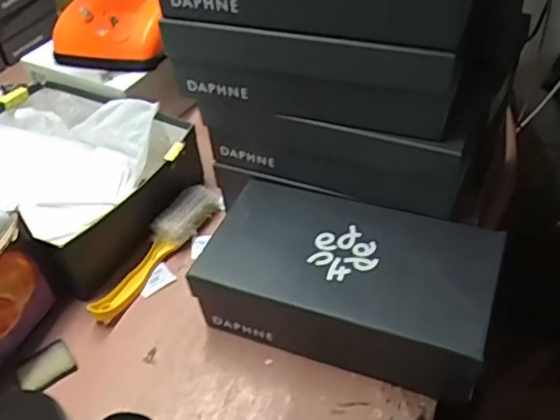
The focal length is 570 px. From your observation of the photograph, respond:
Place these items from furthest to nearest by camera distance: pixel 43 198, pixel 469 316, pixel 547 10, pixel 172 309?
1. pixel 547 10
2. pixel 43 198
3. pixel 172 309
4. pixel 469 316

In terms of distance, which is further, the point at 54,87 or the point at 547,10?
the point at 547,10

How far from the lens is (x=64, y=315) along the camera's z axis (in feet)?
2.165

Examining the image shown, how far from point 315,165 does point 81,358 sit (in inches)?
13.15

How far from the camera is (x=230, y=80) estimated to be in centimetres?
60.2

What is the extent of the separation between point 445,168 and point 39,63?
64.6 centimetres

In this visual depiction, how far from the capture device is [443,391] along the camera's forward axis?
55.3 centimetres

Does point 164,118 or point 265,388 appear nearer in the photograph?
point 265,388

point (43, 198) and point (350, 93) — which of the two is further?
point (43, 198)

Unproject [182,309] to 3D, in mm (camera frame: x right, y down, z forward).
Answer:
(-115, 117, 670)

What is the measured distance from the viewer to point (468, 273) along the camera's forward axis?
21.91 inches

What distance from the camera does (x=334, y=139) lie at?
597 mm

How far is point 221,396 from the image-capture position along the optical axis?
1.935 ft

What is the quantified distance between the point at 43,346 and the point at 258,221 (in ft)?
0.914

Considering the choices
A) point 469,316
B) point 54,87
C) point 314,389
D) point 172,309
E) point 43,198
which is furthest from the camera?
point 54,87

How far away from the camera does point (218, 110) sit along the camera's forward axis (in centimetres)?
63.6

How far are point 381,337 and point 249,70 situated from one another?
0.295 meters

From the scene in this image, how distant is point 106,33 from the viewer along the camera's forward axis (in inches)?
32.79

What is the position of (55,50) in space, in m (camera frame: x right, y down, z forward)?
(-0.338, -0.241, 0.859)

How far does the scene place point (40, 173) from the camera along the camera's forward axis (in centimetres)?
79.1

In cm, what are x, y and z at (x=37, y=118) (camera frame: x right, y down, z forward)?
(-34.9, -13.1, 82.0)

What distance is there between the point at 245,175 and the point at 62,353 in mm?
290

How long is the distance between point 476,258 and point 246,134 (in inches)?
11.06
